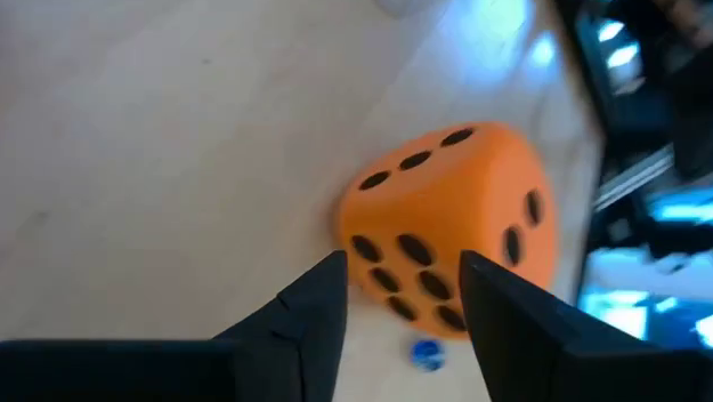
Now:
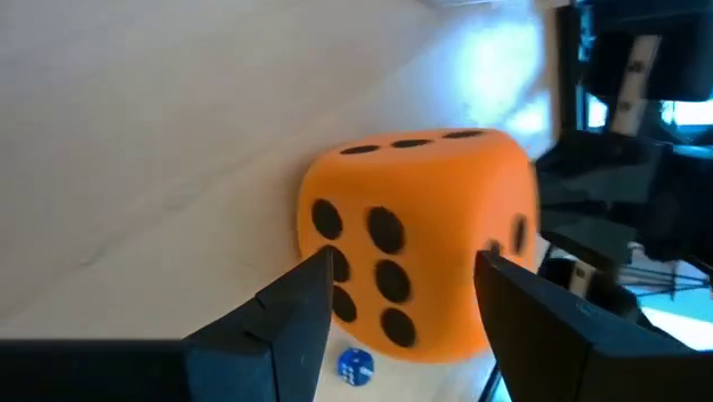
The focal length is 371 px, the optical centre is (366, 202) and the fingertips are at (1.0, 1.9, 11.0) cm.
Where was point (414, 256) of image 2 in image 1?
[442, 260]
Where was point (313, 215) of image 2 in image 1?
[355, 247]
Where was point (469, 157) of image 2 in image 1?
[465, 162]
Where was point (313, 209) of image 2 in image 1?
[353, 243]
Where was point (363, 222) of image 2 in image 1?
[395, 243]
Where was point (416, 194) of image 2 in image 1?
[429, 210]
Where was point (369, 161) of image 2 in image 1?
[384, 190]
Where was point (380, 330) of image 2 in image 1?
[437, 324]
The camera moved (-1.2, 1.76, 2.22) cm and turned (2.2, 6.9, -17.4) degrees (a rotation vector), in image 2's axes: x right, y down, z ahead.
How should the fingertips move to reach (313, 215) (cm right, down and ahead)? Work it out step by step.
Same point in image 1: (355, 247)
Lens distortion: small
Without the rotation = (355, 247) rotated by (-2.2, -6.9, 17.4) degrees = (295, 250)
Disparity in y = 250 - 215 = 35 px
Pixels from centre = 250 - 202 = 48 px
Depth = (focal length · move down - pixels from centre · move ahead) / disparity = (371 · 1.76 - 48 · 2.22) / 35 = (652.96 - 106.56) / 35 = 546.4 / 35 = 15.6 cm
Right of the camera = (x - centre x) · depth / focal length = (313 - 366) · 15.6 / 371 = -2.2 cm
Down from the camera = (y - centre y) · depth / focal length = (215 - 202) · 15.6 / 371 = 0.5 cm
From the fingertips = (right, down, depth) - fingertips = (-2.2, 0.5, 15.6) - (1.0, 1.9, 11.0) = (-3.2, -1.4, 4.6) cm
Between the fingers? no
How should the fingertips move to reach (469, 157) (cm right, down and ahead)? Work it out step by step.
Same point in image 1: (465, 162)
Lens distortion: small
Without the rotation = (465, 162) rotated by (-2.2, -6.9, 17.4) degrees = (424, 201)
Disparity in x = 424 - 469 = -45 px
Pixels from centre = 424 - 366 = 58 px
Depth = (focal length · move right - pixels from centre · move ahead) / disparity = (371 · (-1.2) - 58 · 2.22) / (-45) = (-445.2 - 128.76) / (-45) = -573.96 / (-45) = 12.8 cm
Right of the camera = (x - centre x) · depth / focal length = (469 - 366) · 12.8 / 371 = 3.6 cm
Down from the camera = (y - centre y) · depth / focal length = (157 - 202) · 12.8 / 371 = -1.6 cm
From the fingertips = (right, down, depth) - fingertips = (3.6, -1.6, 12.8) - (1.0, 1.9, 11.0) = (2.6, -3.5, 1.8) cm
Between the fingers? no
